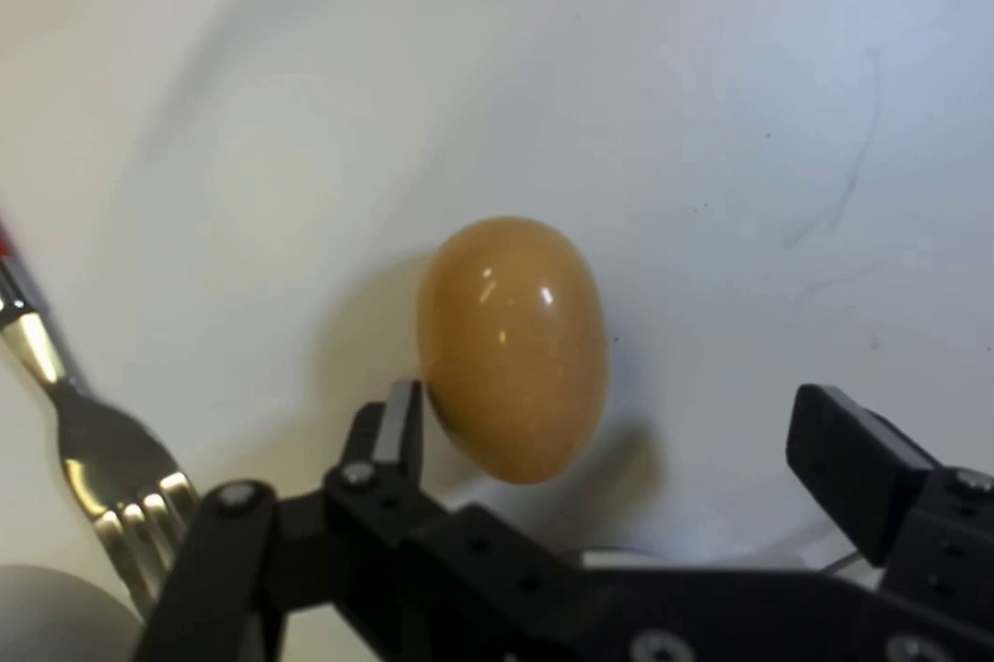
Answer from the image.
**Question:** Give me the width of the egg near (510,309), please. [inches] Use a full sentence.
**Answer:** The width of the egg near (510,309) is 1.7 inches.

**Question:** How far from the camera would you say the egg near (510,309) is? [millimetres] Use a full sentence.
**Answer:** The depth of the egg near (510,309) is 141 millimetres.

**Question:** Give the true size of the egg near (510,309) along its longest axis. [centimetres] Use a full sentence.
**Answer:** The object referred to as the egg near (510,309) is roughly 6.0 centimetres long.

